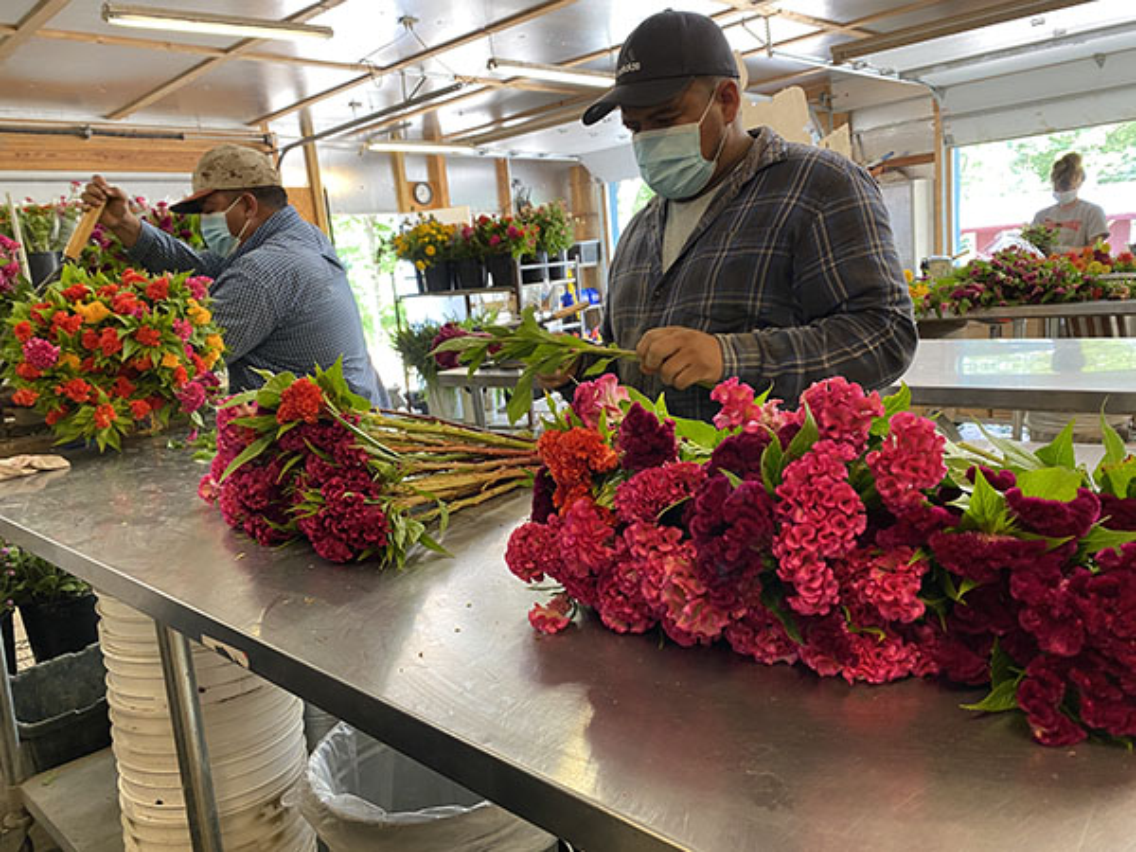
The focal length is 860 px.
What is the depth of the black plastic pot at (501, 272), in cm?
630.9
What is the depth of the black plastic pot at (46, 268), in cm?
268.8
